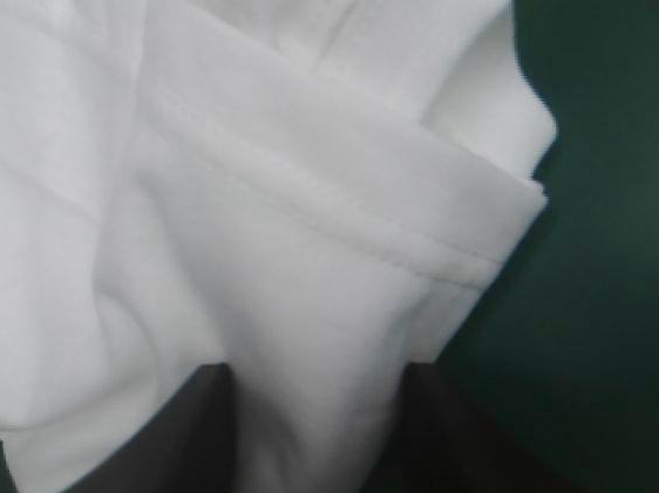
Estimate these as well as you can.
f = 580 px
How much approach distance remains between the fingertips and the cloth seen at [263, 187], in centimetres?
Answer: 1.0 centimetres.
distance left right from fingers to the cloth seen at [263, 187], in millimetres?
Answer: Estimate: 10 millimetres left.
